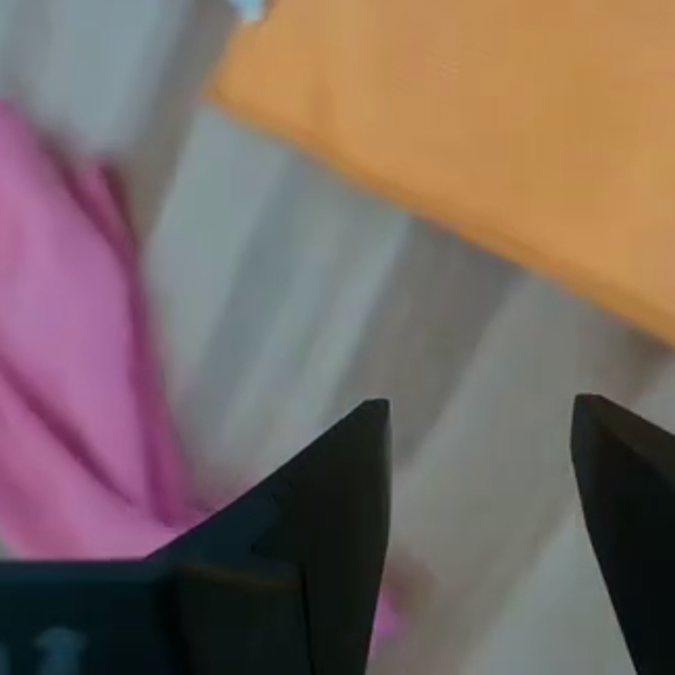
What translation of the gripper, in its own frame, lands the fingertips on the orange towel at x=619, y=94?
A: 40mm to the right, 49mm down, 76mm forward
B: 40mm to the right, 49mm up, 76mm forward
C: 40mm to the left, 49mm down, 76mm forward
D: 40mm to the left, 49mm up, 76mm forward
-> B
